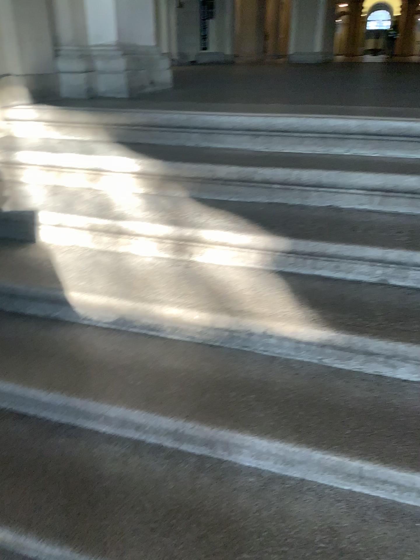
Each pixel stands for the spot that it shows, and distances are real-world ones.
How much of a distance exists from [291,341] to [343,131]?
104 cm

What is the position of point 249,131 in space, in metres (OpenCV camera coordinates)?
(0.18, -0.63, 2.07)

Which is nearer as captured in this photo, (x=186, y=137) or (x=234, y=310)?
(x=234, y=310)

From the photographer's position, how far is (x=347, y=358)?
1353 millimetres

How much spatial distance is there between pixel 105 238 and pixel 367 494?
1221 millimetres

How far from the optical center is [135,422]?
1256 millimetres

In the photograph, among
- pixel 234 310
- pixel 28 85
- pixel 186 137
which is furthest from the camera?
pixel 28 85

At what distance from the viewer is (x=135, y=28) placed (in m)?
2.88

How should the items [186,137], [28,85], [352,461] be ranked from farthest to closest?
1. [28,85]
2. [186,137]
3. [352,461]

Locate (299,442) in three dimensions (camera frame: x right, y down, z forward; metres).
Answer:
(0.22, 0.40, 1.11)

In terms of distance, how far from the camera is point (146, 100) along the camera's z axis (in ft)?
8.27

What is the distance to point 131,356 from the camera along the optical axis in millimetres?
1396

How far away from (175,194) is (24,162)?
778 mm

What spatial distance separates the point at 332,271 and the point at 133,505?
3.05 ft

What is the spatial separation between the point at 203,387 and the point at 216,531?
351mm

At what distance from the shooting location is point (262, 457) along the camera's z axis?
1174 mm

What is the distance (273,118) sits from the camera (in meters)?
2.01

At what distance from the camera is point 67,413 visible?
1.37 metres

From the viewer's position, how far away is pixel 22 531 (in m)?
1.06

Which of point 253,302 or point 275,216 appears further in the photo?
point 275,216

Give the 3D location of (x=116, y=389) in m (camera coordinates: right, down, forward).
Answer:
(-0.25, 0.31, 1.27)

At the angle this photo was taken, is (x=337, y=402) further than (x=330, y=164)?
No

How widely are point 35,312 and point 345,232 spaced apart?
3.58ft
